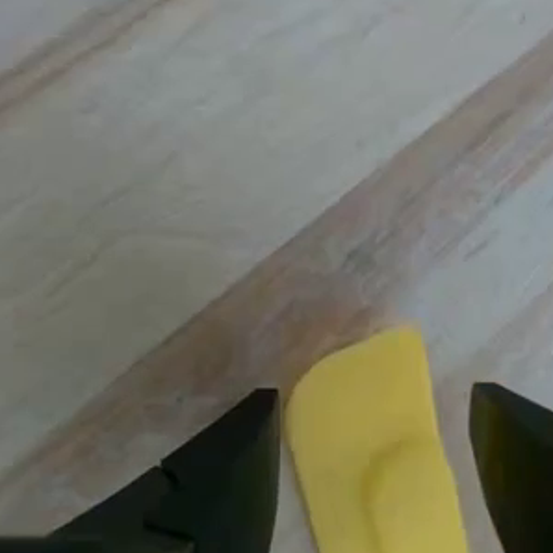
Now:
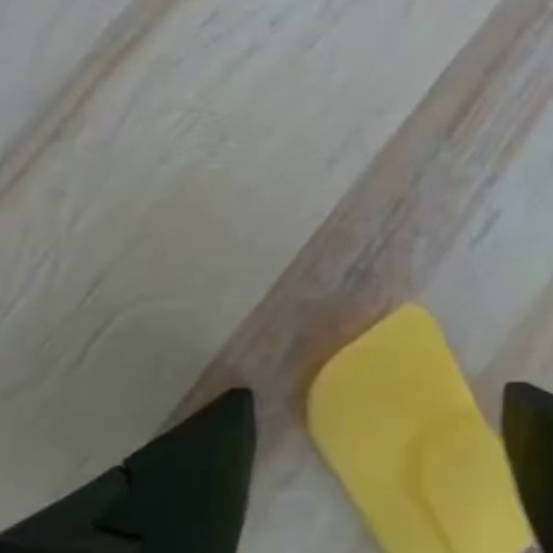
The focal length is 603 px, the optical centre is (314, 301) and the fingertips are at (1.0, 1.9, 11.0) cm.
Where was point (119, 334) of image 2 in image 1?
[116, 261]
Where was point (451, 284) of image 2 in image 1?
[441, 290]
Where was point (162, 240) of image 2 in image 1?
[179, 181]
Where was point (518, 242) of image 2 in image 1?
[507, 264]
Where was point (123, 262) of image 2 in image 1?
[135, 192]
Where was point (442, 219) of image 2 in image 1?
[446, 226]
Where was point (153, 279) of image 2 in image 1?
[162, 216]
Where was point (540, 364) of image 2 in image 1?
[505, 377]
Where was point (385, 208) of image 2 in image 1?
[398, 202]
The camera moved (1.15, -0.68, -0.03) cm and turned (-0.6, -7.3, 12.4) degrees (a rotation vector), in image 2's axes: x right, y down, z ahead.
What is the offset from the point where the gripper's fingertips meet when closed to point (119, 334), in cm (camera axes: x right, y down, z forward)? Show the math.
Match in image 1: (116, 261)
Lens distortion: small
Corrected for the turn = (116, 261) rotated by (0.6, 7.3, -12.4) degrees = (193, 290)
Disparity in x = 193 - 119 = 74 px
Pixels from centre = 193 - 314 = -121 px
Depth = (focal length * move right - pixels from centre * move ahead) / disparity = (603 * 1.15 - (-121) * (-0.03)) / 74 = (693.45 - 3.63) / 74 = 689.82 / 74 = 9.3 cm
Right of the camera = (x - centre x) * depth / focal length = (119 - 314) * 9.3 / 603 = -3.0 cm
Down from the camera = (y - centre y) * depth / focal length = (334 - 301) * 9.3 / 603 = 0.5 cm
From the fingertips = (right, down, depth) - fingertips = (-3.0, 0.5, 9.3) - (1.0, 1.9, 11.0) = (-4.0, -1.4, -1.7) cm
Between the fingers? no
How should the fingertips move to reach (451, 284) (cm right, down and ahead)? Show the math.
Match in image 1: (441, 290)
Lens distortion: small
Corrected for the turn = (441, 290) rotated by (0.6, 7.3, -12.4) degrees = (517, 247)
Disparity in x = 517 - 451 = 66 px
Pixels from centre = 517 - 314 = 203 px
Depth = (focal length * move right - pixels from centre * move ahead) / disparity = (603 * 1.15 - 203 * (-0.03)) / 66 = (693.45 - (-6.09)) / 66 = 699.54 / 66 = 10.6 cm
Right of the camera = (x - centre x) * depth / focal length = (451 - 314) * 10.6 / 603 = 2.4 cm
Down from the camera = (y - centre y) * depth / focal length = (284 - 301) * 10.6 / 603 = -0.3 cm
From the fingertips = (right, down, depth) - fingertips = (2.4, -0.3, 10.6) - (1.0, 1.9, 11.0) = (1.4, -2.2, -0.4) cm
Between the fingers? no
